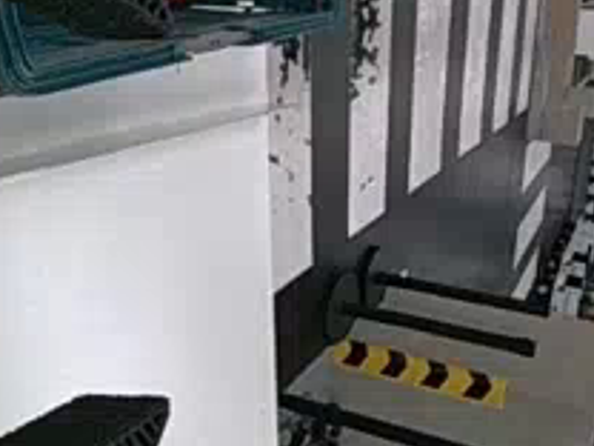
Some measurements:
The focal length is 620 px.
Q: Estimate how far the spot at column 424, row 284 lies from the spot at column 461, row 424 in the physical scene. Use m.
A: About 0.68 m, straight-line.
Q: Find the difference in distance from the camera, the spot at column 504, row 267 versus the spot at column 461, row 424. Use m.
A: 3.79 m more distance.
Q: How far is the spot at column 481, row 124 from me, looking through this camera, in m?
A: The camera is 4.51 m from the spot at column 481, row 124.
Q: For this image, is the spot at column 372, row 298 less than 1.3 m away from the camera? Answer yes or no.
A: no
